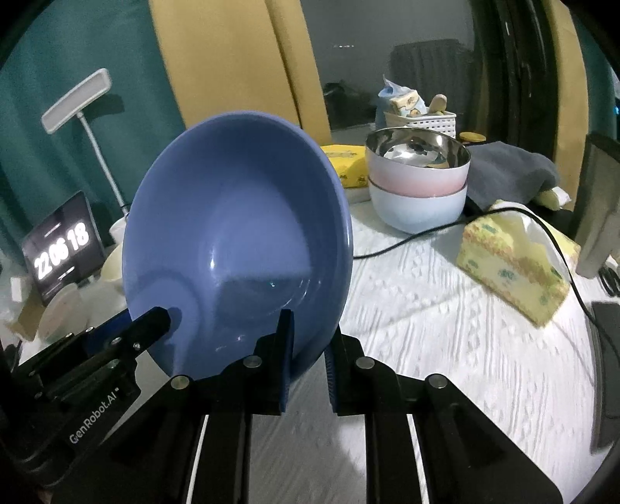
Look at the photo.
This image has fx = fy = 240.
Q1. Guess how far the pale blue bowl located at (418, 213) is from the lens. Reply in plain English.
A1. Estimated at 21.6 centimetres.

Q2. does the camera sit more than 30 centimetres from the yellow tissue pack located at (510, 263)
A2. no

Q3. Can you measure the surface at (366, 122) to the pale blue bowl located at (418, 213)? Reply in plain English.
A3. ~52.7 centimetres

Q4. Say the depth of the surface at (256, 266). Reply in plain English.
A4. 17.3 centimetres.

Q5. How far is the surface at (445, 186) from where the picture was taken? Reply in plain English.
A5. I'd say 19.0 centimetres.

